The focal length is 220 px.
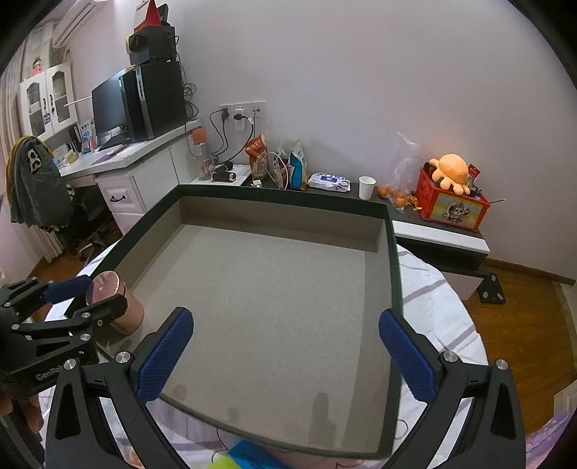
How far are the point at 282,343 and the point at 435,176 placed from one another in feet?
2.999

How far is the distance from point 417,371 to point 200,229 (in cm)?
29.0

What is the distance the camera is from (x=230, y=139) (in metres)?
1.027

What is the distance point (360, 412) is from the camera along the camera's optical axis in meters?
0.126

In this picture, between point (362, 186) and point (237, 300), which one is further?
point (362, 186)

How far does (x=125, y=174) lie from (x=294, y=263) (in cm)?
80.8

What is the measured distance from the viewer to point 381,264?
209 millimetres

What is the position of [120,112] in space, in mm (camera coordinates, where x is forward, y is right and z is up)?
(849, -961, 785)

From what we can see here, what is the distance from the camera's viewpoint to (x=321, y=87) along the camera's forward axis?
77.0 cm

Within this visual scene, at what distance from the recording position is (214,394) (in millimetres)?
142

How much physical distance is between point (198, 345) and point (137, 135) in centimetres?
101.7

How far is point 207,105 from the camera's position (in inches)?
37.06

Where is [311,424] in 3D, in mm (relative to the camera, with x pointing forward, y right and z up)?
(124, 20, -129)

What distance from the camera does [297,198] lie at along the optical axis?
25.1 centimetres

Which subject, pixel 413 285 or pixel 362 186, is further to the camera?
pixel 362 186

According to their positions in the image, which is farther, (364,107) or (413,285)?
(364,107)

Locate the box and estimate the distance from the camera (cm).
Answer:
(274, 289), 21.8 cm

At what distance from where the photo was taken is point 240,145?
1.039 metres

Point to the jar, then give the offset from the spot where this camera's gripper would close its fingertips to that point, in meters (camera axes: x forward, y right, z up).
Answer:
[133, 315], offset (0.045, -0.150, -0.031)
